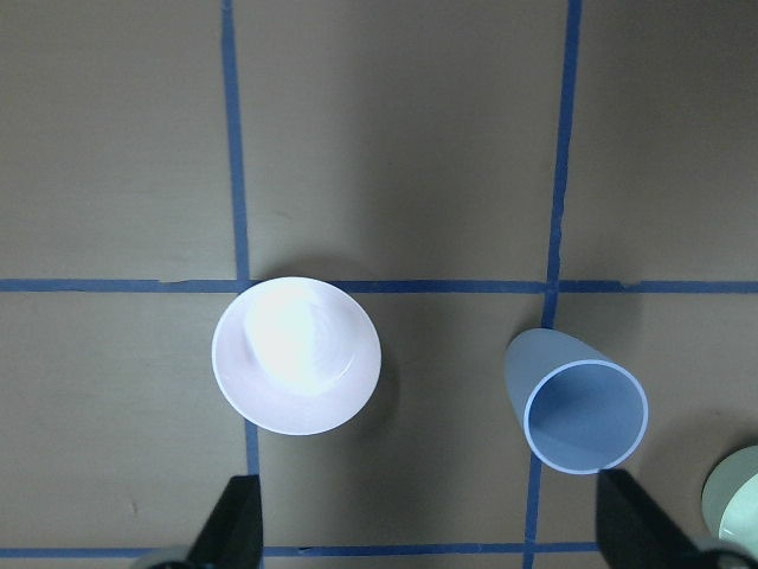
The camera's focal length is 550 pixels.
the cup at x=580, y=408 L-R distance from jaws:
5.6 inches to the right
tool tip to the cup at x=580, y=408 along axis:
10.2 inches
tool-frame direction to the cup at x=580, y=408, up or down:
down
